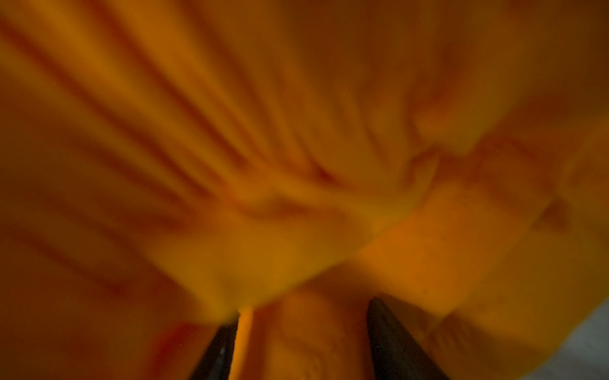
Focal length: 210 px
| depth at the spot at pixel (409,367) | 6.0 centimeters. |
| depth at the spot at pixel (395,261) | 9.0 centimeters. |
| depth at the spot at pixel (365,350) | 8.8 centimeters. |
